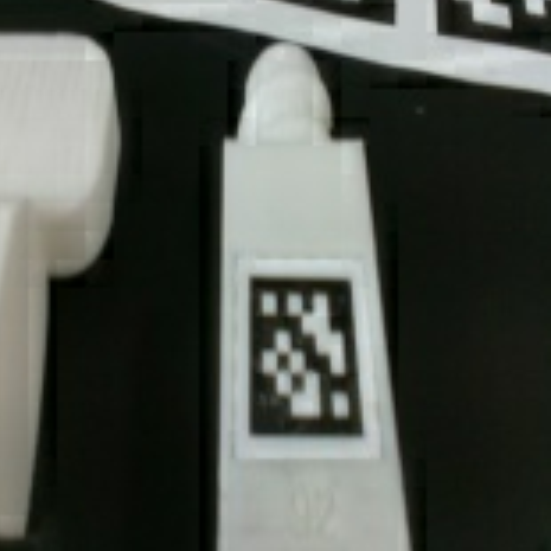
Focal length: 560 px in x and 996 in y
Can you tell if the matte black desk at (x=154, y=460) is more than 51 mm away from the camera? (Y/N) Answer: Y
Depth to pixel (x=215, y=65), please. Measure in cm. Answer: 17.4 cm
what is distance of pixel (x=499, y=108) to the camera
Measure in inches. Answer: 6.9 in
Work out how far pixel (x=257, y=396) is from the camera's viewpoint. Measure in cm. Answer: 9.8 cm
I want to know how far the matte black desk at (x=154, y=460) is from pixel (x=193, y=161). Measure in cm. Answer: 5.4 cm
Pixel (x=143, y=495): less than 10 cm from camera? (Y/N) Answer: N
